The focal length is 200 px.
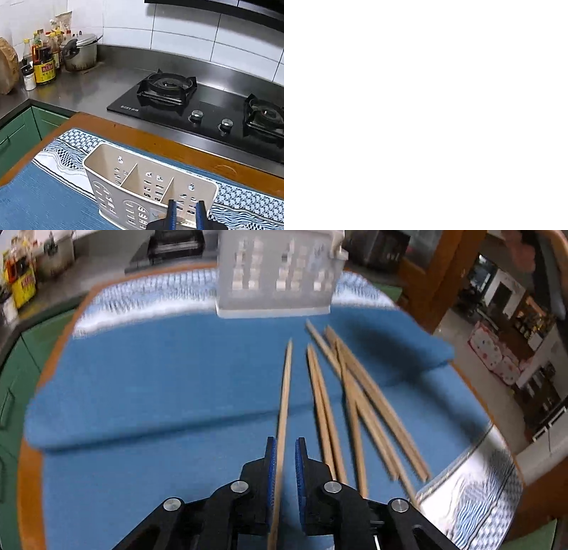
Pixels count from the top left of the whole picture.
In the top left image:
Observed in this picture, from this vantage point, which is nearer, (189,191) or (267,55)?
(189,191)

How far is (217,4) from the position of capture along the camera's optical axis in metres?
0.735

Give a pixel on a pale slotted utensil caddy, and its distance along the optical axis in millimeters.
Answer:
(126,191), 237 millimeters

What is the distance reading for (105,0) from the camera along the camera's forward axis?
1.027 metres

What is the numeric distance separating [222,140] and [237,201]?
257 millimetres

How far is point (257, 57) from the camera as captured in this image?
2.638 feet

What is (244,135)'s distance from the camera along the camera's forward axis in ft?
2.021

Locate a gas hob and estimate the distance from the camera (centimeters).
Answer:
(206, 117), 69.8 centimeters

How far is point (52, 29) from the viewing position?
1.096 meters

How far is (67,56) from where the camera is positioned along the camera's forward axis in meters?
0.960

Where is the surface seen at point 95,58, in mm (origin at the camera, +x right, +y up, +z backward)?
(-281, 340, -1124)

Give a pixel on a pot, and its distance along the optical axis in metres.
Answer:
(81, 50), 1.012 metres

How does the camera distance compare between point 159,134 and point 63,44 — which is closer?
point 159,134

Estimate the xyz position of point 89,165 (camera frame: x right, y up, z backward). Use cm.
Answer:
(-8.4, -7.5, -29.8)

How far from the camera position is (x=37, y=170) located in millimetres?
447

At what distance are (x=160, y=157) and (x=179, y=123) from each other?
20.3cm

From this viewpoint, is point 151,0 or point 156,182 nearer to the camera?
point 156,182

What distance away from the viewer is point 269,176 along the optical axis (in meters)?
0.436

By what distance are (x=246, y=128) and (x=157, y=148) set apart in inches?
14.11

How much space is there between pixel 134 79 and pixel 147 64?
0.153 metres
